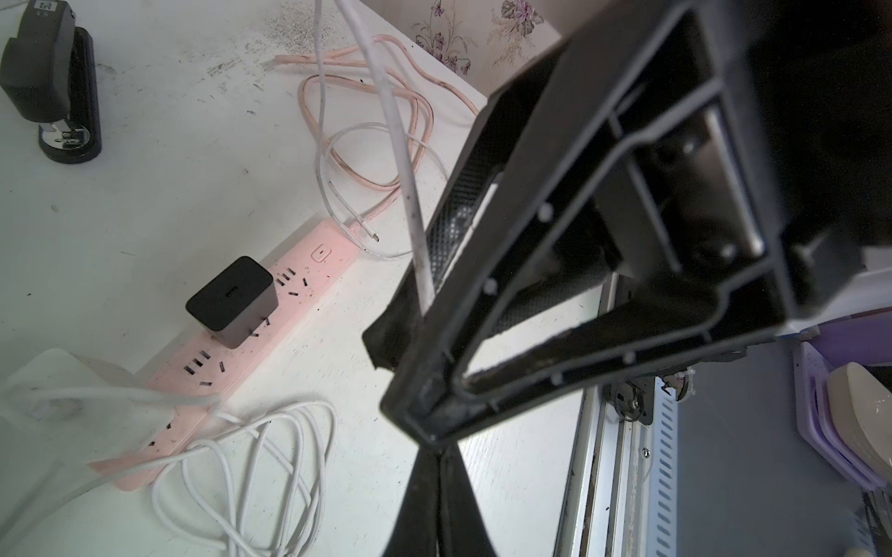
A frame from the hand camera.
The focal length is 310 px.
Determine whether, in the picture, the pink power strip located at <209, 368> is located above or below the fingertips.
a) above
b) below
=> a
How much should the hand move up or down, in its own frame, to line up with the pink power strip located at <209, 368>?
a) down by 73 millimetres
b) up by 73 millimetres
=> a
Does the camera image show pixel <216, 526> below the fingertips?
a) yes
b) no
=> a
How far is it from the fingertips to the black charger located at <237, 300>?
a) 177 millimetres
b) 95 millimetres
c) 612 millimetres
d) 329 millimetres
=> a
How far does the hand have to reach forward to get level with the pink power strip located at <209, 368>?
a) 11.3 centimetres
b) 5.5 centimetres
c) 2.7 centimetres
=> a
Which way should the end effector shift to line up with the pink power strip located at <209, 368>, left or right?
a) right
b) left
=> b
